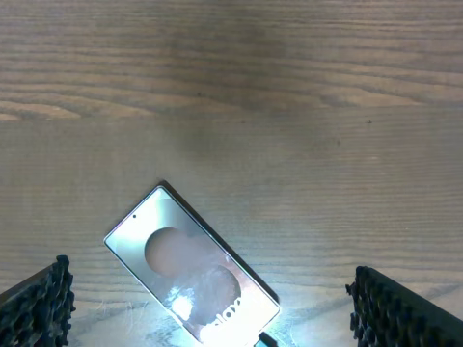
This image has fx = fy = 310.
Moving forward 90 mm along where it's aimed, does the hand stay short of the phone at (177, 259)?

Yes

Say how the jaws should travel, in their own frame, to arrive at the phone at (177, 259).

Left: 1.6 in, down: 5.3 in and forward: 6.4 in

